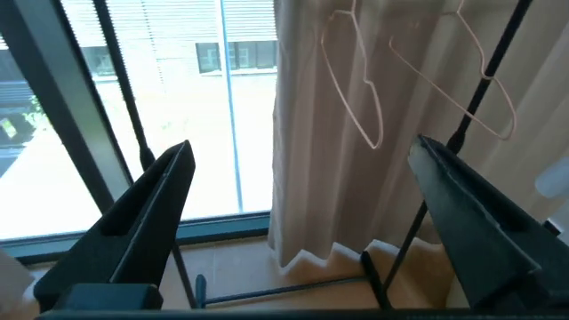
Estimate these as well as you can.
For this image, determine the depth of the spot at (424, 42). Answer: 30.5 inches
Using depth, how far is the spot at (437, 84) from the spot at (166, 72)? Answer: 34.6 inches
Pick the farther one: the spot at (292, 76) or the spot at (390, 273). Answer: the spot at (390, 273)
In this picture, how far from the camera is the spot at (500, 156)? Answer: 45.3 inches
